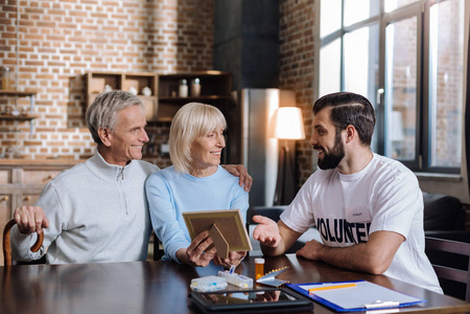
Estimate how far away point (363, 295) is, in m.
1.56
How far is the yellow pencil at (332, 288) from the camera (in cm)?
164.9
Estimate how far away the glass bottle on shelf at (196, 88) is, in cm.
714.1
